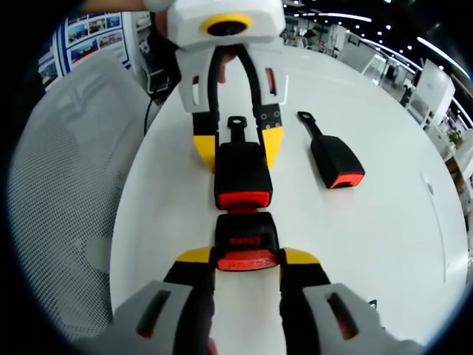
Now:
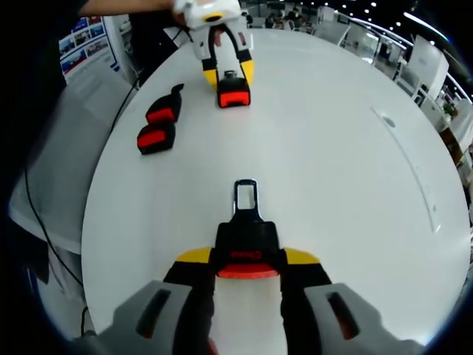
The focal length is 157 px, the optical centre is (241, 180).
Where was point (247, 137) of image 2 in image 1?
[359, 240]
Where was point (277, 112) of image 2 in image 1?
[374, 198]
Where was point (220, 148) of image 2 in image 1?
[338, 259]
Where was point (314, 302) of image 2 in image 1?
on the gripper
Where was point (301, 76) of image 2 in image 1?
[369, 131]
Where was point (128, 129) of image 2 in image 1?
[158, 183]
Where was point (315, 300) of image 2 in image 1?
on the gripper
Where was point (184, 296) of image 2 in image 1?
on the gripper
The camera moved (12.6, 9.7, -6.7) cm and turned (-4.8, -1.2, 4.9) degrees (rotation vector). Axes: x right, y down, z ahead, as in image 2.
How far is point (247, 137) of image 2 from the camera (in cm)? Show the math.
Same point in image 1: (359, 240)
Lens distortion: too large to triangulate
Depth ~ 19.2 cm
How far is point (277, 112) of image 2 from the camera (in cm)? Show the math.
Same point in image 1: (374, 198)
Lens distortion: too large to triangulate
Depth ~ 21.5 cm
